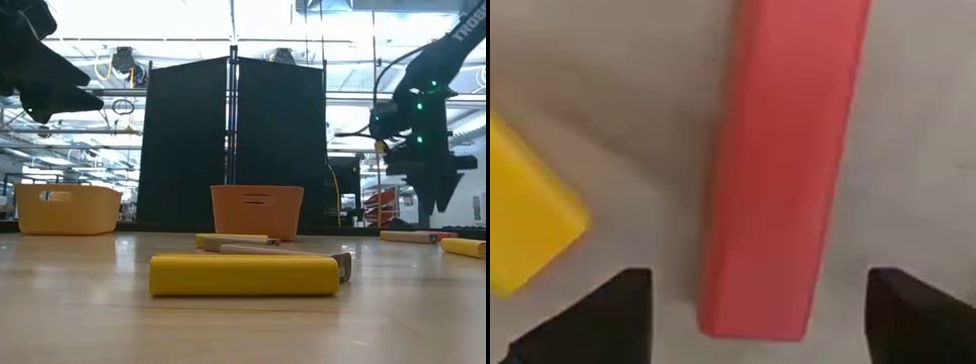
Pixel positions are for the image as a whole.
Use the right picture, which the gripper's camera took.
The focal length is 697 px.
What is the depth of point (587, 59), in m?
0.141
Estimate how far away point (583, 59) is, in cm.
14.1
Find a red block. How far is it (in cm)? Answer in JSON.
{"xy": [785, 151], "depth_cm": 13.9}
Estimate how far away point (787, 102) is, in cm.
13.7
